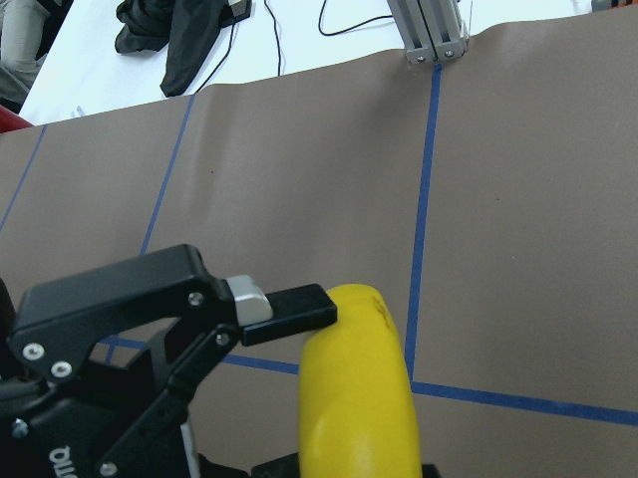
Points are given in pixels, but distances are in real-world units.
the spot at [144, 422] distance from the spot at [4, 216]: 0.885 metres.
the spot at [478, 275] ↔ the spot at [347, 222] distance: 0.155 metres.
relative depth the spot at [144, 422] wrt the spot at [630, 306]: -0.197 metres.
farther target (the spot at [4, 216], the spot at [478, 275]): The spot at [4, 216].
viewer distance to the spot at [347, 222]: 0.515 metres.
